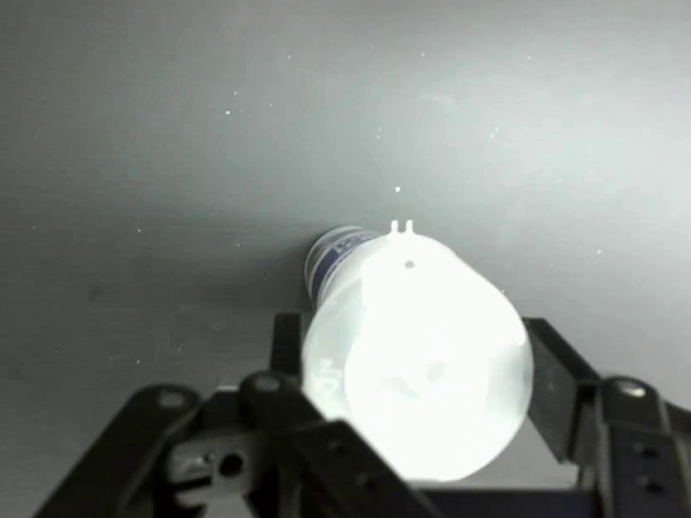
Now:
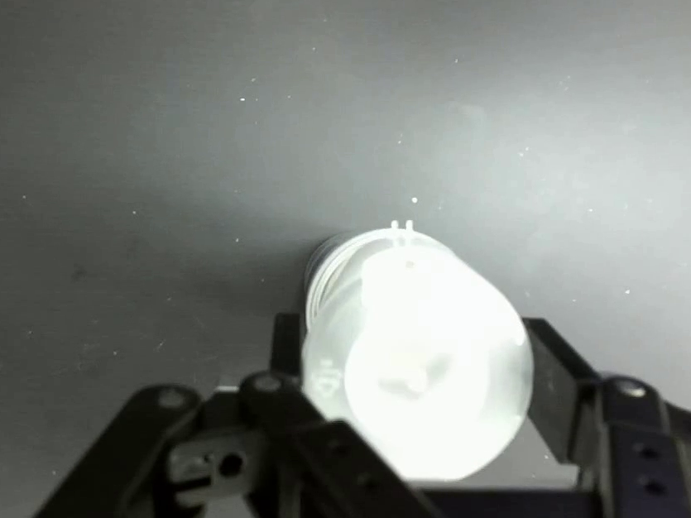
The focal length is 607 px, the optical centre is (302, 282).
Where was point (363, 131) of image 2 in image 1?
[344, 129]
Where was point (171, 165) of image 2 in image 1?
[168, 180]
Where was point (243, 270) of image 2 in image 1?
[247, 271]
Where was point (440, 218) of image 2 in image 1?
[423, 202]
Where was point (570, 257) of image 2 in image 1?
[546, 225]
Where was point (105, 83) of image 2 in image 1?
[95, 110]
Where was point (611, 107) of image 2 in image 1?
[571, 81]
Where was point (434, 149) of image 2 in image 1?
[411, 139]
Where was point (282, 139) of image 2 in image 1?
[269, 145]
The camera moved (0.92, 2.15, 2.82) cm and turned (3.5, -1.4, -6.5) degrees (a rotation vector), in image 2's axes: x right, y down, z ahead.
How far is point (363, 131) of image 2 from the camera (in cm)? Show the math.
Same point in image 1: (344, 129)
Lens distortion: small
Corrected for the turn = (344, 129) rotated by (-3.5, 1.4, 6.5) degrees = (373, 174)
Shift in y = 174 - 131 = 43 px
Pixels from centre = 174 - 282 = -108 px
Depth = (focal length * move down - pixels from centre * move ahead) / shift = (607 * 2.15 - (-108) * 2.82) / 43 = (1305.05 - (-304.56)) / 43 = 1609.61 / 43 = 37.4 cm
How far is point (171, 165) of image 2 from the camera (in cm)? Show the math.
Same point in image 1: (168, 180)
Lens distortion: small
Corrected for the turn = (168, 180) rotated by (-3.5, 1.4, 6.5) degrees = (195, 205)
Shift in y = 205 - 165 = 40 px
Pixels from centre = 205 - 282 = -77 px
Depth = (focal length * move down - pixels from centre * move ahead) / shift = (607 * 2.15 - (-77) * 2.82) / 40 = (1305.05 - (-217.14)) / 40 = 1522.19 / 40 = 38.1 cm
